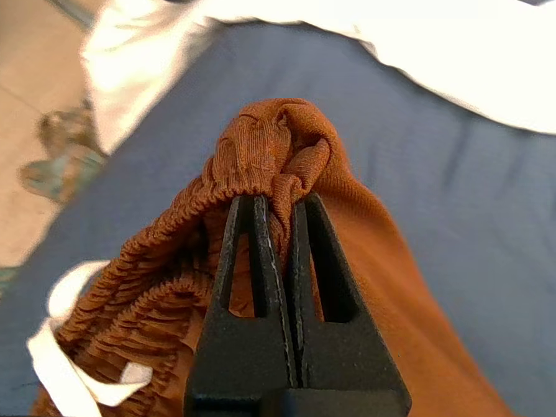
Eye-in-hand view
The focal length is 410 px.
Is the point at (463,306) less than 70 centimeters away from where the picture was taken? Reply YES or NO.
YES
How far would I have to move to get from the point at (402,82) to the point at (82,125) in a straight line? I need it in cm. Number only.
80.2
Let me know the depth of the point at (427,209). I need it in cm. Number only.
37.5
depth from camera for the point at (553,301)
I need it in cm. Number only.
38.2
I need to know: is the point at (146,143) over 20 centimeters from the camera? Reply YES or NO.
YES
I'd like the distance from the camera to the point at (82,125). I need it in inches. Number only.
37.3
